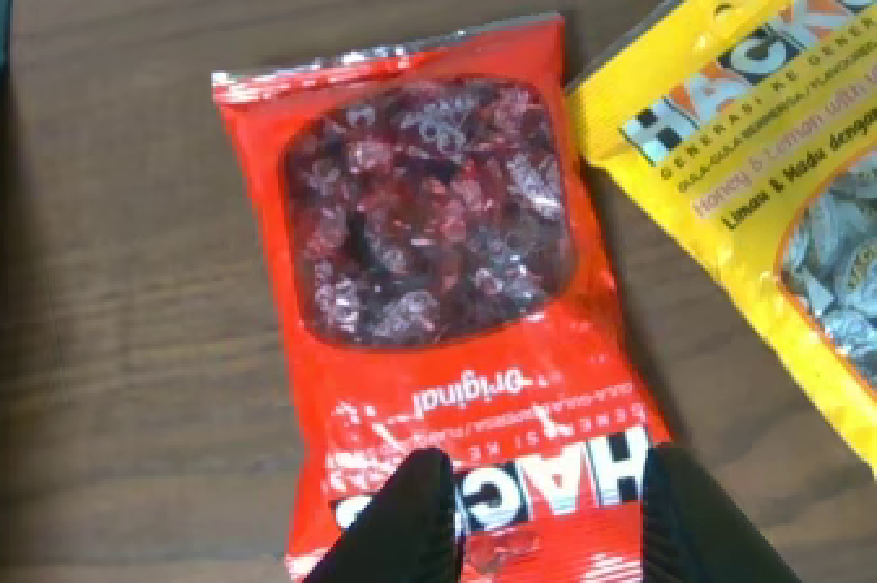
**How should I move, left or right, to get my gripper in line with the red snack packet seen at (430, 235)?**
Left

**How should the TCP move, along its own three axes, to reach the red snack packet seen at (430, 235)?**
Left 31 mm, down 37 mm, forward 143 mm

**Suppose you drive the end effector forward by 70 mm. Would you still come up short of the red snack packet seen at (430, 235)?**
Yes

